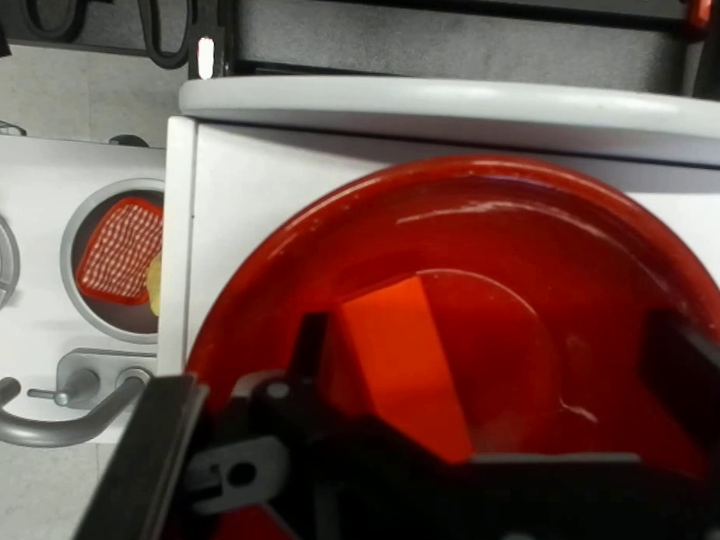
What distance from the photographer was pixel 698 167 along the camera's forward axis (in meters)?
0.20

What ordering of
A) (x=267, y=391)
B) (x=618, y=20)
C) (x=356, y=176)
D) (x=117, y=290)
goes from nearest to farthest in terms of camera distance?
(x=267, y=391) → (x=356, y=176) → (x=618, y=20) → (x=117, y=290)

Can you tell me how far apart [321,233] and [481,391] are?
84mm

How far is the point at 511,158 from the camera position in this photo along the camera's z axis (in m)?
0.15

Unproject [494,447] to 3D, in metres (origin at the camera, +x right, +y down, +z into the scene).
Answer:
(0.047, 0.062, 0.198)

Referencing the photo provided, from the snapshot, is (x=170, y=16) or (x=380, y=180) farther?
(x=170, y=16)

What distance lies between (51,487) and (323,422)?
1.17 m

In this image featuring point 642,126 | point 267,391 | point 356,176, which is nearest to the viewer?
point 267,391

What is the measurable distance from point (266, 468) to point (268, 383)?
17mm

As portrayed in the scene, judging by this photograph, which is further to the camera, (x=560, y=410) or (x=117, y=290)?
(x=117, y=290)

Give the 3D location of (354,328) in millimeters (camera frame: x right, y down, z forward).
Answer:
(-2, 19, 183)

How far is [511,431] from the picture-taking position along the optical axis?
196 mm

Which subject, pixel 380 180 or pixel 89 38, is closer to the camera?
pixel 380 180

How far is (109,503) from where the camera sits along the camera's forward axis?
8.6 cm

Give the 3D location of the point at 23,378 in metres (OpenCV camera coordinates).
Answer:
(-0.335, 0.109, 0.585)

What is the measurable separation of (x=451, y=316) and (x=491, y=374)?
2.5 centimetres

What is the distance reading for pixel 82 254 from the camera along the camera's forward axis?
564 mm

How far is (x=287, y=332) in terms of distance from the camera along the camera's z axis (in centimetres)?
17.9

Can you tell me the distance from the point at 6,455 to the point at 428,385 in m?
1.13

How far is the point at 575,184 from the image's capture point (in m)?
0.15

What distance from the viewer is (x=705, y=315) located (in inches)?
5.89

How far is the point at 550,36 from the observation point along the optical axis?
319mm
